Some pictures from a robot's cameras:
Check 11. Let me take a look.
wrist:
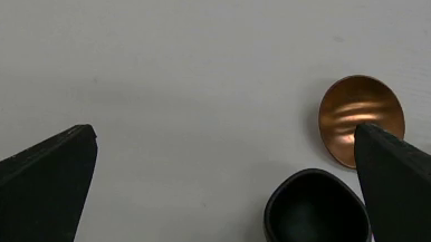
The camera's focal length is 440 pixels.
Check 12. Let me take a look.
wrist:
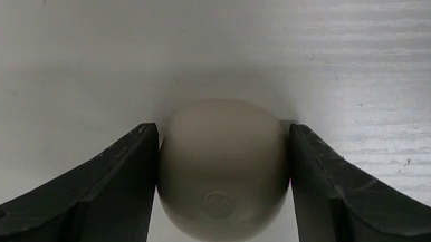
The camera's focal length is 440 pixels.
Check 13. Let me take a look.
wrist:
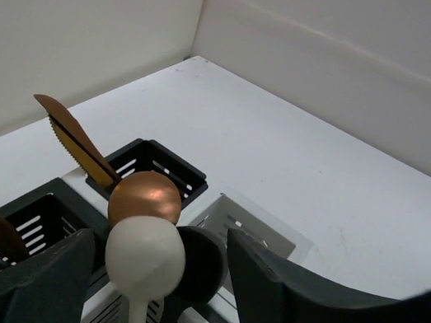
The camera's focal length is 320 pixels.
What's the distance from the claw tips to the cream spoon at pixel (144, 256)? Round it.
3 centimetres
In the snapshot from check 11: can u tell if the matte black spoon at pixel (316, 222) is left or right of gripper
right
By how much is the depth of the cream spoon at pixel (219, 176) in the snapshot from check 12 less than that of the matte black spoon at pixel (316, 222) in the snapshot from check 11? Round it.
8 centimetres
